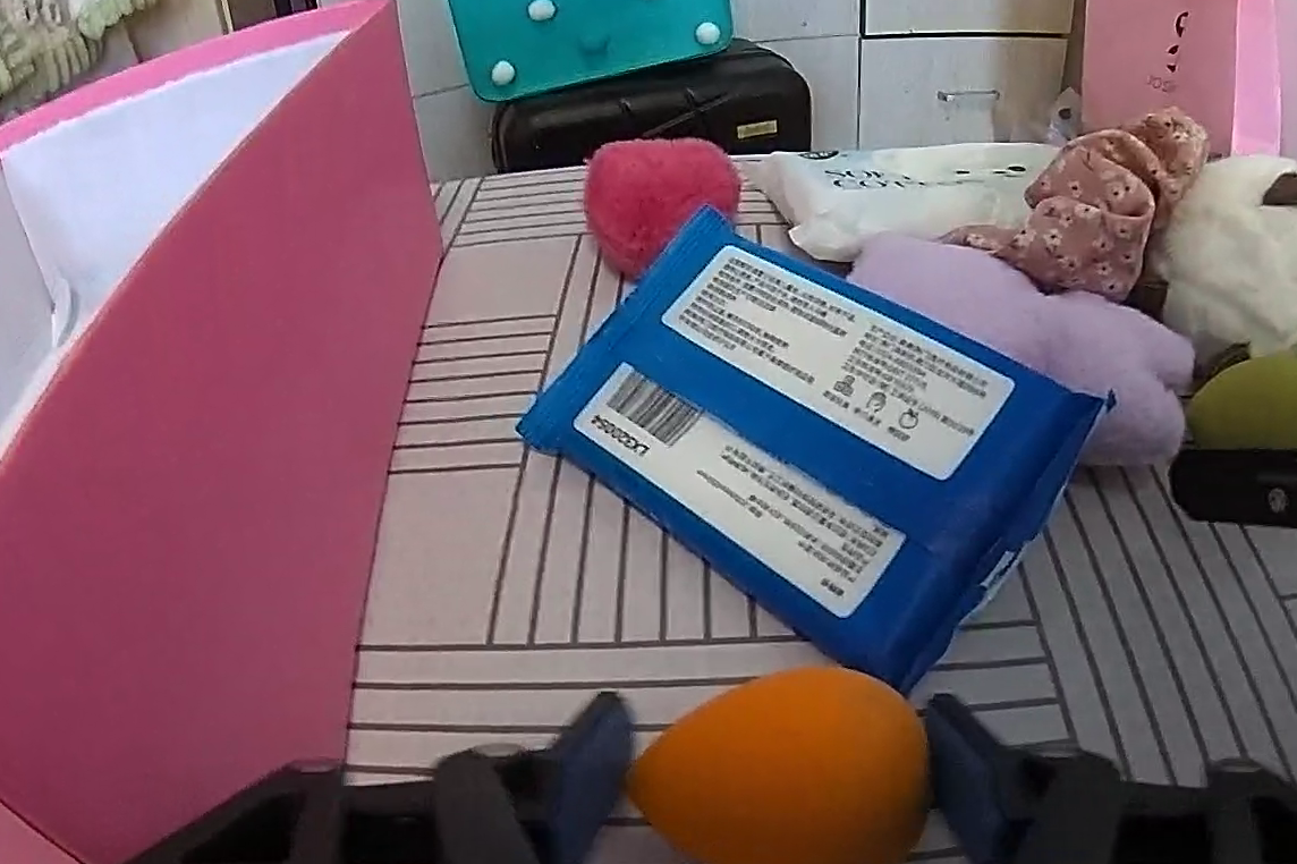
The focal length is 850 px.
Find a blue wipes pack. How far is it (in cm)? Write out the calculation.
Location: (808, 439)
Edges: (714, 567), (899, 305)
Span in pixels = √((899 − 714)² + (567 − 305)²) = 321 px
Physical span ≈ 8.0 cm
Distance = focal length × physical span ÷ span in pixels = 850 × 8.0 ÷ 321 = 21.2 cm
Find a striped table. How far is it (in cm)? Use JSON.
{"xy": [491, 565], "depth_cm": 20.0}
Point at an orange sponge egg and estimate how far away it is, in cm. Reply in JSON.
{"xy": [787, 789], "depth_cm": 12.4}
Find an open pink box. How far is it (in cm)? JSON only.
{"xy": [140, 450], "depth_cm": 9.8}
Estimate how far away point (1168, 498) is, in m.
0.22
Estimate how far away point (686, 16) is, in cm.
79.1
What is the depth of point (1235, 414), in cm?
20.4
